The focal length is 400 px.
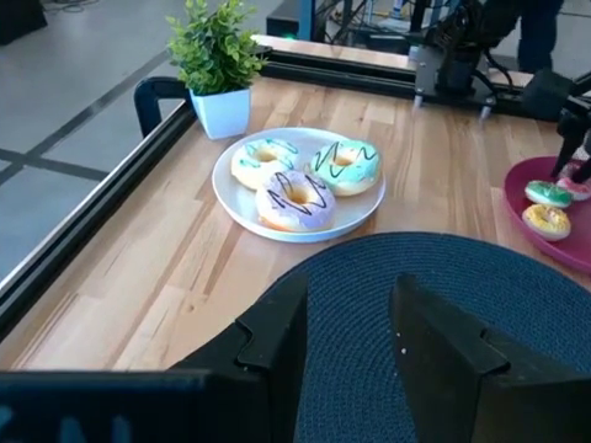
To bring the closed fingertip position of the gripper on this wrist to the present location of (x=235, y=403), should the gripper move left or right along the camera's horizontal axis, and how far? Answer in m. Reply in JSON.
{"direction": "left", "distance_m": 0.023}

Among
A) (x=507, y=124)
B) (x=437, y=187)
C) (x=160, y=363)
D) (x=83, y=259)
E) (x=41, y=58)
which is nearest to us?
(x=160, y=363)

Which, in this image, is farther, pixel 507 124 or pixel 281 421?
pixel 507 124

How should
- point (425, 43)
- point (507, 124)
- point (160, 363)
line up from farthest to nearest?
point (425, 43) → point (507, 124) → point (160, 363)

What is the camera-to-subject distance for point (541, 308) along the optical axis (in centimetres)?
35.6

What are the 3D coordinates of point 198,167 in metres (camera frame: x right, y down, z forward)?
(-0.119, -0.067, 0.506)

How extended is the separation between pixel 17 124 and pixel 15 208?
742 millimetres

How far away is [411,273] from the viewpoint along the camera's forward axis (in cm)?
38.5

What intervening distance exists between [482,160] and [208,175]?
14.40 inches

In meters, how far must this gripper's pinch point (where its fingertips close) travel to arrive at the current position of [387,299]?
0.269

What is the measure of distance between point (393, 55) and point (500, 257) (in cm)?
53.0

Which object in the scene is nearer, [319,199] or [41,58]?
[319,199]

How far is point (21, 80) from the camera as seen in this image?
2.597m

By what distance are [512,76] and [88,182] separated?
1784mm

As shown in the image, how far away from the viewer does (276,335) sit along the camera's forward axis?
0.069 meters

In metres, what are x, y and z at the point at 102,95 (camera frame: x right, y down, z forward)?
(-1.164, -0.765, 2.486)

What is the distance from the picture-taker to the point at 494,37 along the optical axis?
0.554 m

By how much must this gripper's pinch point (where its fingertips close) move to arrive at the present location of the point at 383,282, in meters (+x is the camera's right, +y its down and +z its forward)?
(0.068, 0.038, 0.269)

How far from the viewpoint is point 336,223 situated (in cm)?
42.0

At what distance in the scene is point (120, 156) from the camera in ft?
6.639

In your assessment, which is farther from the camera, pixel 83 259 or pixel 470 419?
pixel 83 259

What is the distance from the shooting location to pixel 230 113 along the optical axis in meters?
0.526

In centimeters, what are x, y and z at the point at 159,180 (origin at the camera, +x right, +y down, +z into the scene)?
(-16.1, -4.9, 48.5)

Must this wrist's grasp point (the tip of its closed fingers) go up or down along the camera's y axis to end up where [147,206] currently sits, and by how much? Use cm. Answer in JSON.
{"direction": "up", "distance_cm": 3.7}

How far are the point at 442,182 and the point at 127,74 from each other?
2719 mm

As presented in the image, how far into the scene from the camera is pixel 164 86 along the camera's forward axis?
1.884 ft

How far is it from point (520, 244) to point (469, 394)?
0.417m
